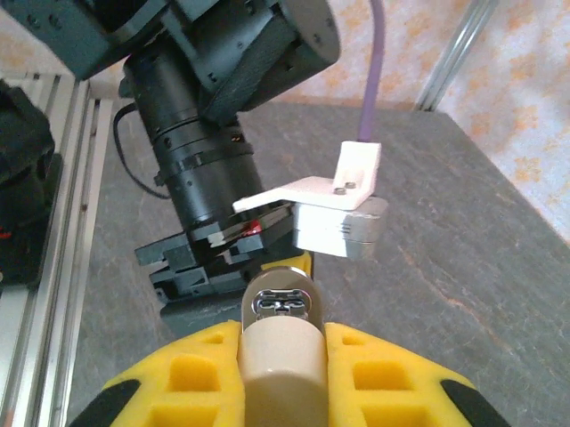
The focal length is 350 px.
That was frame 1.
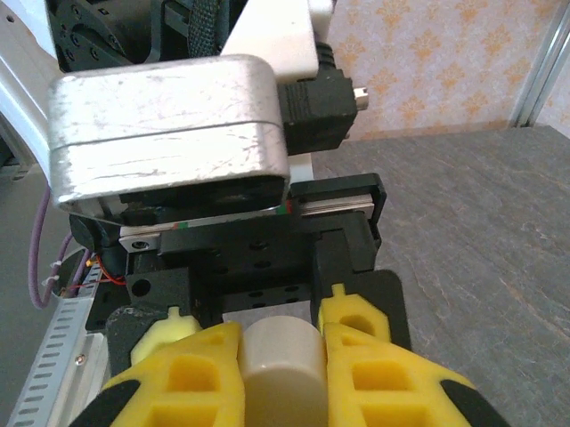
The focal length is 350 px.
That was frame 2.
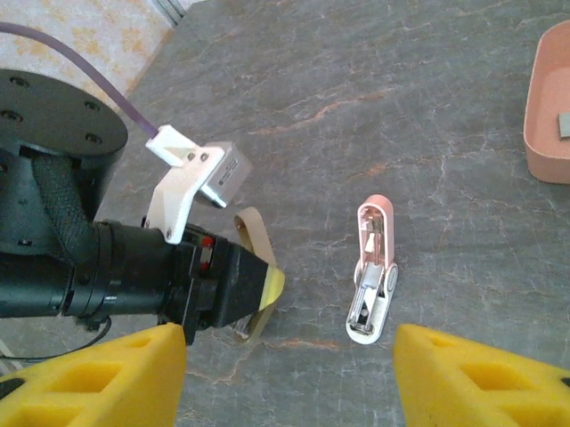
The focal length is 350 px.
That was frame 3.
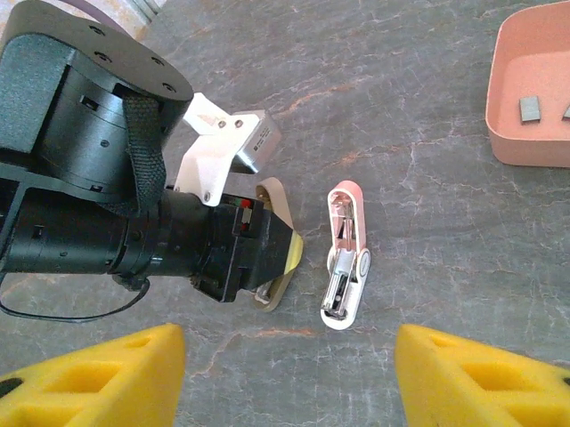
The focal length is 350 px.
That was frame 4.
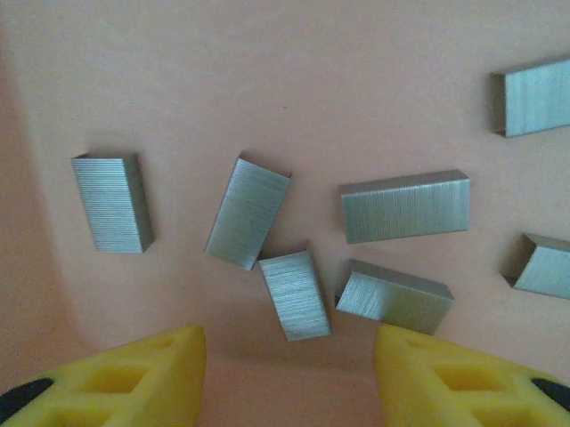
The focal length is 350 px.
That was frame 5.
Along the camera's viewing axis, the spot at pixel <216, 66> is 2.9 inches out.
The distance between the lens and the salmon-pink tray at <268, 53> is 2.8 inches.
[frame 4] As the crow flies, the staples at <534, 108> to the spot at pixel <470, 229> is 4.5 inches.
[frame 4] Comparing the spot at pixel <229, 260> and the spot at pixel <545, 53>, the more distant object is the spot at pixel <545, 53>.
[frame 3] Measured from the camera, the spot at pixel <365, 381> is 10.2 inches away.
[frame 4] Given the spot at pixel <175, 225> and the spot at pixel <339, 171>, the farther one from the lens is the spot at pixel <339, 171>.
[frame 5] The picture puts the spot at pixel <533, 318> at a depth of 3.7 inches.
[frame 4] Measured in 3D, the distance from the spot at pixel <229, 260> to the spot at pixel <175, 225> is 1.5 inches.
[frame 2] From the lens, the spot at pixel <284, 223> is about 4.8 inches away.
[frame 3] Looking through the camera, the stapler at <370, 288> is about 10.6 inches away.
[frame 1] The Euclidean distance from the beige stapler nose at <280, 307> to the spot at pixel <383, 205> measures 4.0 inches.
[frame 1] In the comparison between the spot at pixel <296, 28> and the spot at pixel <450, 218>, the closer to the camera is the spot at pixel <296, 28>.
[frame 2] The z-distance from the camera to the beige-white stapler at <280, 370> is 2.7 inches.
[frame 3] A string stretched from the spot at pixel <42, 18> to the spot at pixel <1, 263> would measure 24.8 inches.
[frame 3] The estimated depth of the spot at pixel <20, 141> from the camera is 4.9 inches.
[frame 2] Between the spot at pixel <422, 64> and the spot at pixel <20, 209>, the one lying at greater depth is the spot at pixel <422, 64>.
